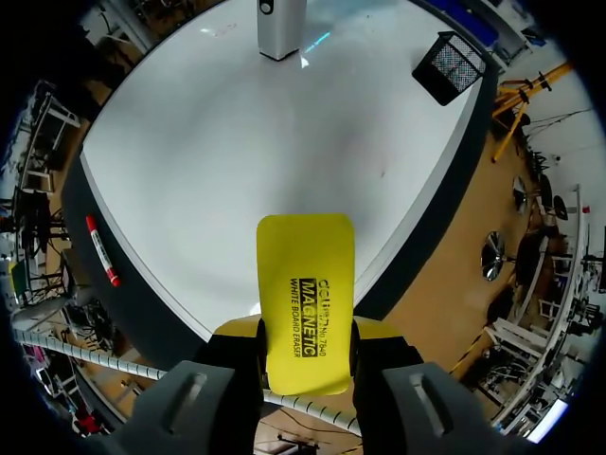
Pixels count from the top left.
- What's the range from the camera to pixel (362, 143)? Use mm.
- I'd say 200 millimetres.
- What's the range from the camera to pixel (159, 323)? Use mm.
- I'd estimate 194 millimetres.
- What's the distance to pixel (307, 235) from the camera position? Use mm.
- Pixel (307, 235) sits about 94 millimetres away.
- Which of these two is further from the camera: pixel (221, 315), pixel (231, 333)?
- Pixel (221, 315), I'd say.
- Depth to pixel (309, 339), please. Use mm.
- Looks like 91 millimetres.
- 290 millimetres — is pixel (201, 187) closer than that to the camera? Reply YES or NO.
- YES.
